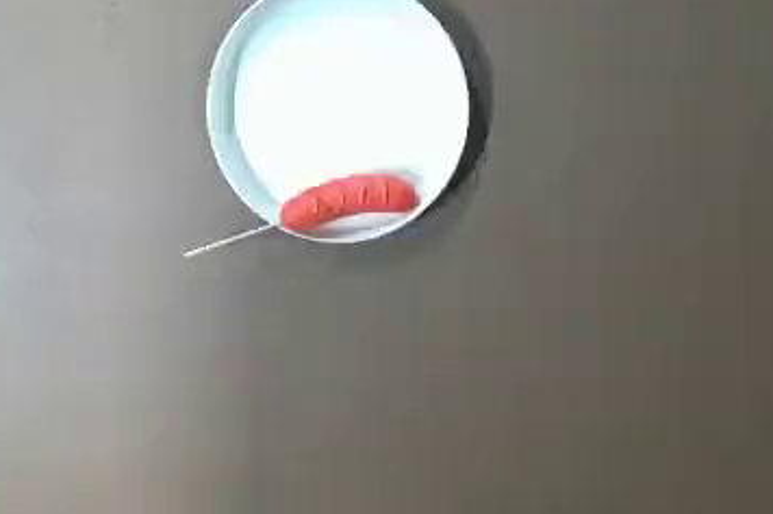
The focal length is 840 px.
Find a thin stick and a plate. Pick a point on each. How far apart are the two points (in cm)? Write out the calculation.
Thin stick: at (259, 230), depth ≈ 63.0 cm
Plate: at (337, 79), depth ≈ 59.8 cm
Offset across the image ≈ 12.1 cm
Depth offset = 63.0 − 59.8 = 3.2 cm
Straight-line distance = √(offset across the image² + depth offset²) = √(12.1² + 3.2²) = 12.5 cm
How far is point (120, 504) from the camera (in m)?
0.702
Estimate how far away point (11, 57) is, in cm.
61.6
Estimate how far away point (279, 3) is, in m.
0.579
